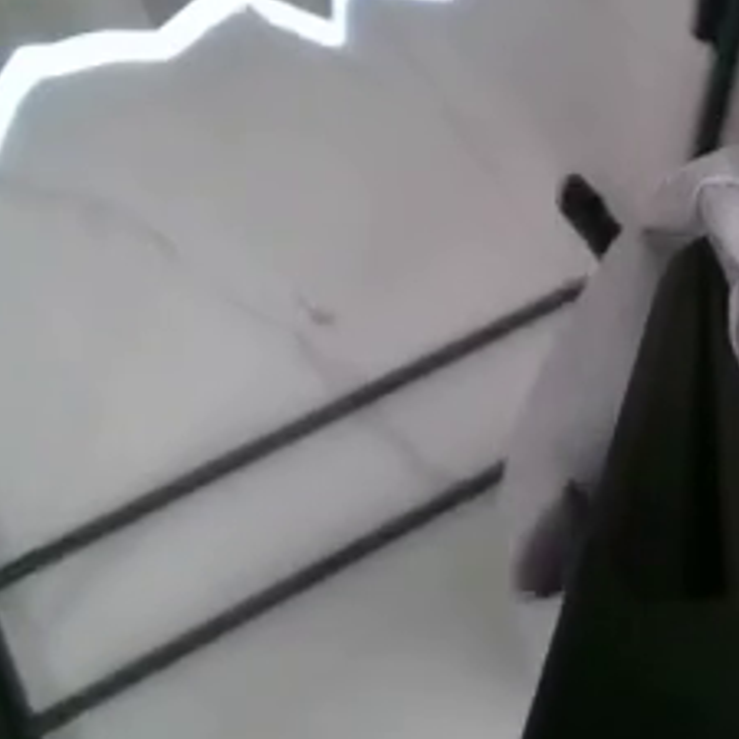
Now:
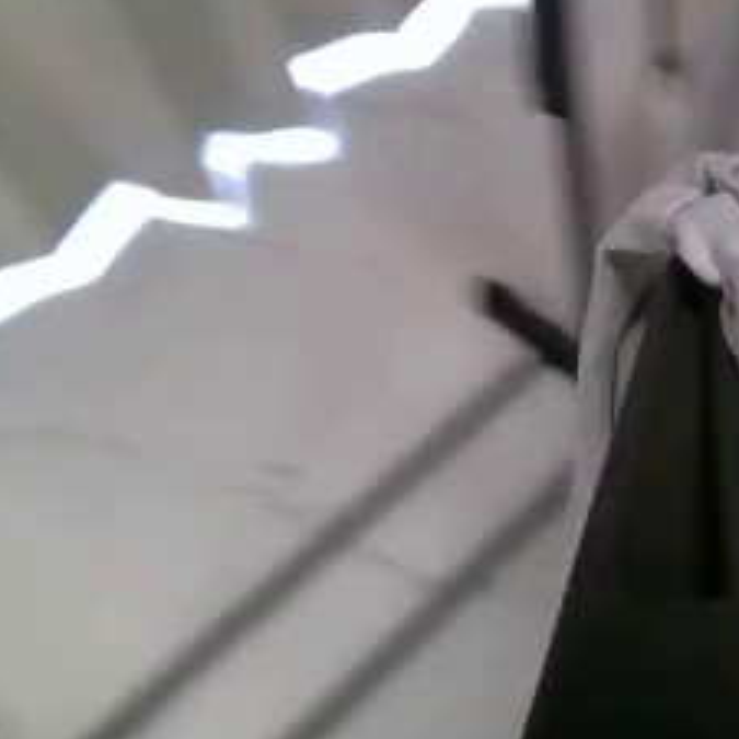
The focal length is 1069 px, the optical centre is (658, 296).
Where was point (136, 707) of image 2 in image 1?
[117, 515]
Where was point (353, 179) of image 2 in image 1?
[461, 24]
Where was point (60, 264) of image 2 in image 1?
[154, 39]
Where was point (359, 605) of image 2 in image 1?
[362, 479]
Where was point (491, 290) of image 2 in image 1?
[577, 192]
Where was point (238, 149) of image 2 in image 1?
out of view
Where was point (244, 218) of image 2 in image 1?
[342, 37]
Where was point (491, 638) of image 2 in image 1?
[484, 552]
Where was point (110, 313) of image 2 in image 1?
[188, 103]
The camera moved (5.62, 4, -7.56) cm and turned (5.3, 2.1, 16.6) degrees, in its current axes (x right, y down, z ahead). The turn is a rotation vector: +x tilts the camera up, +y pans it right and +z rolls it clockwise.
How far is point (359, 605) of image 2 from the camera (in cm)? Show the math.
In image 1: (362, 479)
Lens distortion: small
With the camera's turn undone = (362, 479) rotated by (-5.3, -2.1, -16.6) degrees = (394, 670)
Parallax in y = 670 - 605 = 65 px
Pixels from centre = 670 - 296 = 374 px
Depth = (focal length · move down - pixels from centre · move ahead) / parallax = (1069 · 4 - 374 · (-7.56)) / 65 = (4276 - (-2827.44)) / 65 = 7103.44 / 65 = 109.3 cm
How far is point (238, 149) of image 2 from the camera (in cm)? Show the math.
In image 1: out of view, so can't triangulate
Depth ≈ 147.9 cm
